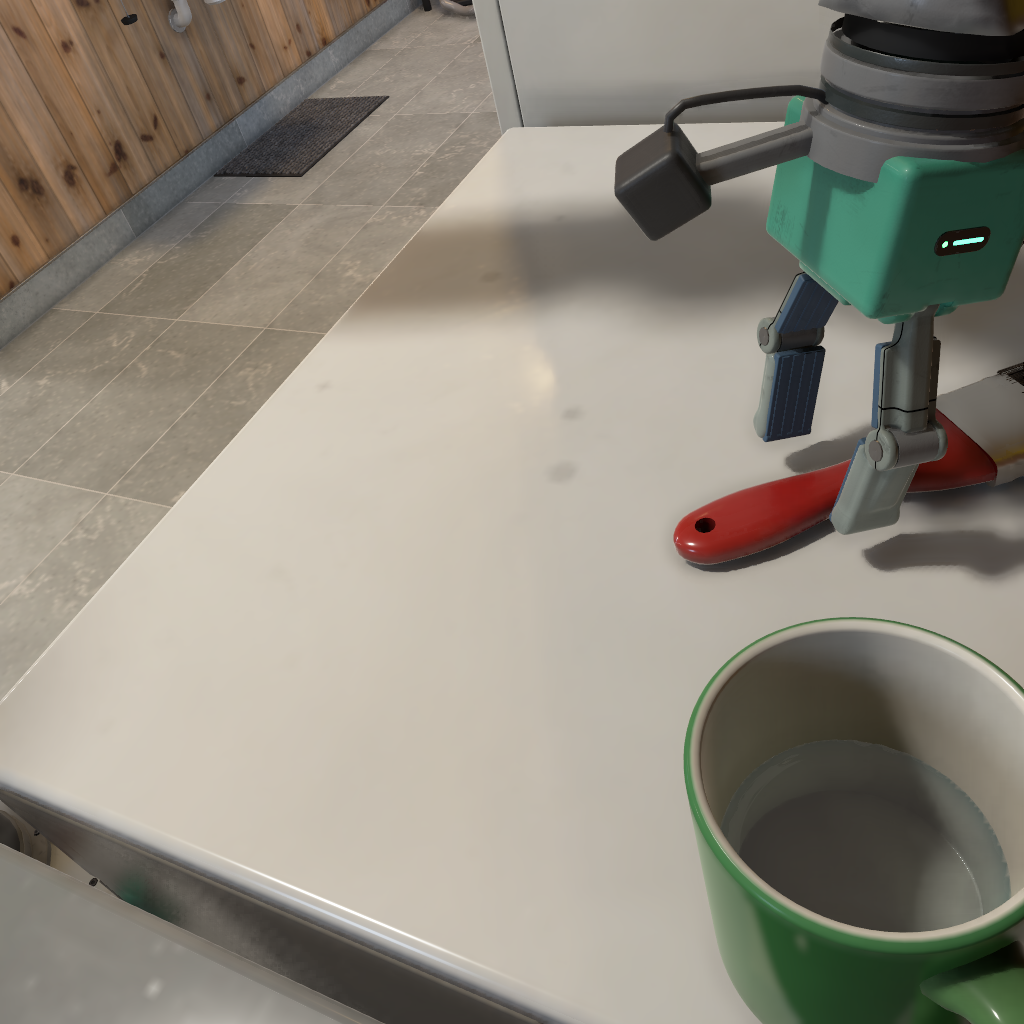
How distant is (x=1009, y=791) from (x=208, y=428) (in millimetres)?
2020

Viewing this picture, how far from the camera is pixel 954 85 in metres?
0.26

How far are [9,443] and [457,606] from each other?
2142mm

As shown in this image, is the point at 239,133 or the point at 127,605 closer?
the point at 127,605

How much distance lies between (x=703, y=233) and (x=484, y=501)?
0.25 metres

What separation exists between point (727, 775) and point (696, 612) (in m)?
0.13

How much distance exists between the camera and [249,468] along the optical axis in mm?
504

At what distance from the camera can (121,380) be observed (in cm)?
229.0

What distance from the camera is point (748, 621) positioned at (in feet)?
1.20

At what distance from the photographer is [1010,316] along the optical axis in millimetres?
461

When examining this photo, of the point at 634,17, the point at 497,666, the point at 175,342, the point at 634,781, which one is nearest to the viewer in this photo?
the point at 634,781

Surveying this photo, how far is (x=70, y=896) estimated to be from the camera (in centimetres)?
34.3

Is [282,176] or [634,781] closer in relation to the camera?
[634,781]

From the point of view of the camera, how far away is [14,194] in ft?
8.25

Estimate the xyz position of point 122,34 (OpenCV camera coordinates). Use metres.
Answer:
(-1.143, -1.401, 2.733)

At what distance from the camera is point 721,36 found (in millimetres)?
679

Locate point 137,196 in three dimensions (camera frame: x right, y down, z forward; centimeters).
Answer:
(-114.8, -96.7, 285.5)

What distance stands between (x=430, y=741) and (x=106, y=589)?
203 millimetres

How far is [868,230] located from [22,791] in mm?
387

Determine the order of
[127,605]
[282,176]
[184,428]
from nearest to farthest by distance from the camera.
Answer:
[127,605] → [184,428] → [282,176]

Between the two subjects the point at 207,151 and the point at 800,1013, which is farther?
the point at 207,151

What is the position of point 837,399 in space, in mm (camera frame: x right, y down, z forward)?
(155, -54, 445)

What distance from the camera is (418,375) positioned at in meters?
0.53
